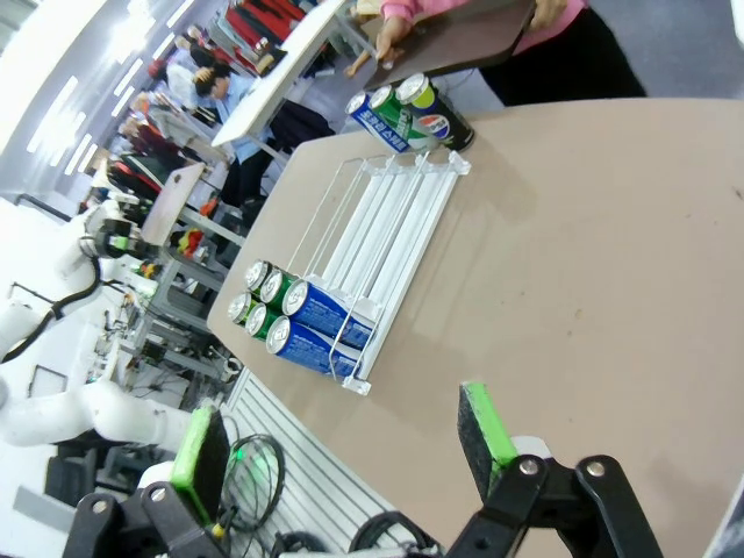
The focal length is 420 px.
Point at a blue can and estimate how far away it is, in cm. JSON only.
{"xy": [308, 305], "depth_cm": 52.6}
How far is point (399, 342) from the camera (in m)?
0.58
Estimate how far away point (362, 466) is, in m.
0.53
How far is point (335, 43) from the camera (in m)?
3.45
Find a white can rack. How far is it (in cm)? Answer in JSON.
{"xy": [370, 247], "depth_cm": 70.6}
